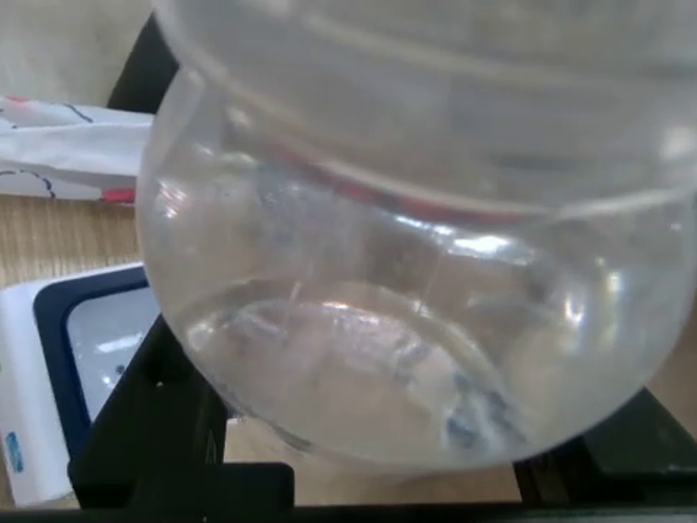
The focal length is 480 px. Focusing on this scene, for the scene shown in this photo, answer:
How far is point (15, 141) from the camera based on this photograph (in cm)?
22.7

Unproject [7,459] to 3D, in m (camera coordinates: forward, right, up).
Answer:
(0.220, -0.167, -0.098)

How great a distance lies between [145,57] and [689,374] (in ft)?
1.280

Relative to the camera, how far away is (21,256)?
265 mm

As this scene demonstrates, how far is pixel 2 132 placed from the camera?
0.737ft

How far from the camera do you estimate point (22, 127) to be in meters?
0.234

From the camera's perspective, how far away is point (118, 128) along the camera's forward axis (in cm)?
26.3

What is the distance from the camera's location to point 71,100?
12.29 inches

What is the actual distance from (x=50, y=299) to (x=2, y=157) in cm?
7.7

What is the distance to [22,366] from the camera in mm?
206

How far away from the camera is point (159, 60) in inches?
11.48

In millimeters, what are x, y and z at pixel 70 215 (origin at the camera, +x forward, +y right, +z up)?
(287, -177, 29)

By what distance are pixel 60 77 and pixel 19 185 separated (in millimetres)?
113

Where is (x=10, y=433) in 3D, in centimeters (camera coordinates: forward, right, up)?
(21.2, -16.0, -8.2)

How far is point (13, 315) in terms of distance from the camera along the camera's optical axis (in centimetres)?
20.9
